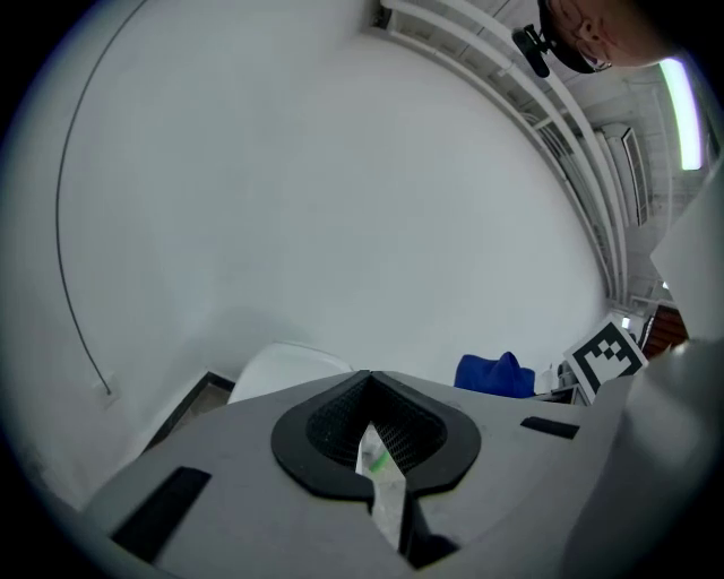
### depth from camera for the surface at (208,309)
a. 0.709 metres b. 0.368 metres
a. 0.709 metres

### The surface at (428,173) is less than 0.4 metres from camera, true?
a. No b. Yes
a. No

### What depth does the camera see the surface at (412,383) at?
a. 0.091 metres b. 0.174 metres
a. 0.091 metres

